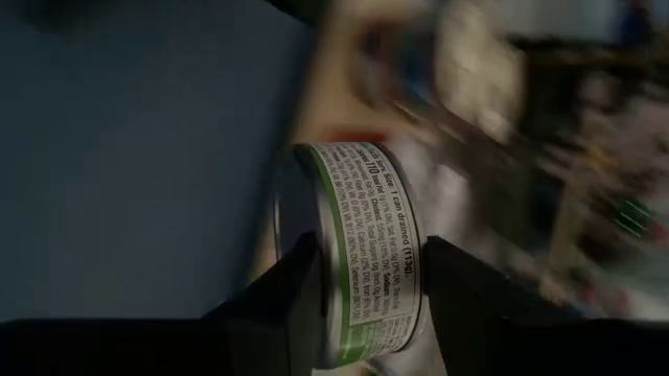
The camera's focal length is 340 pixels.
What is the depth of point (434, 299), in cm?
9.1
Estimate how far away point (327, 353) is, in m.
0.10
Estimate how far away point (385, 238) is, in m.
0.10
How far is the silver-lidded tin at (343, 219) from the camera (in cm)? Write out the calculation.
Physical span ≈ 6.7 cm
Edges: (324, 144), (378, 354)
Apparent span = √((378 - 324)² + (354 - 144)²) = 217 px
Depth = focal length · physical span / apparent span = 340 · 6.7 / 217 = 10.5 cm
